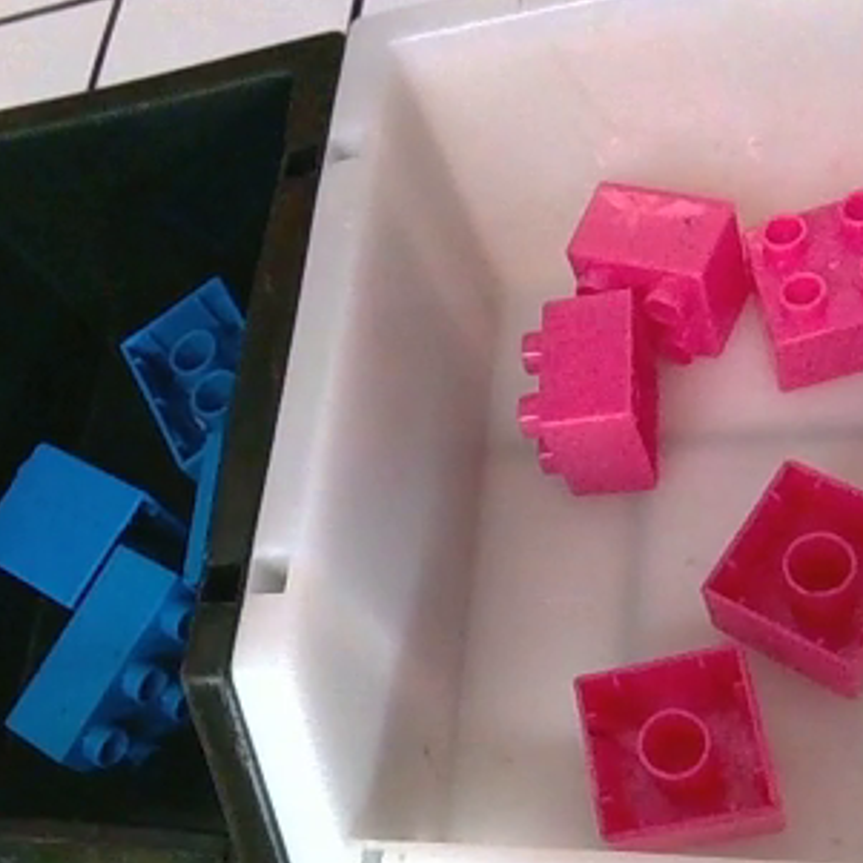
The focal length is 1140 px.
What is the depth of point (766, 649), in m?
0.22
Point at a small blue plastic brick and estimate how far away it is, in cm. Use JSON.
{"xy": [64, 511], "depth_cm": 26.7}
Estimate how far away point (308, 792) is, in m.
0.18
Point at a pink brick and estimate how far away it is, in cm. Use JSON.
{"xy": [821, 574], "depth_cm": 21.4}
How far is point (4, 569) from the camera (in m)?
0.27
